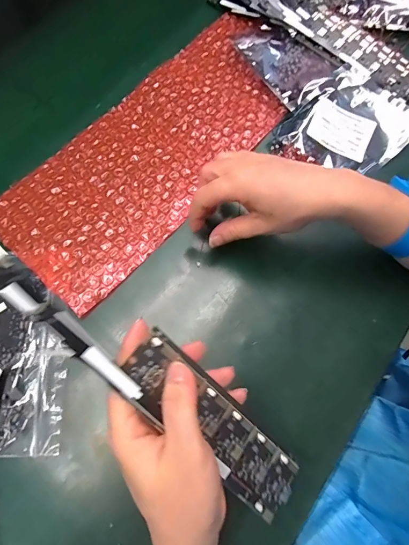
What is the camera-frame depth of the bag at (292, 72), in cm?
35.2
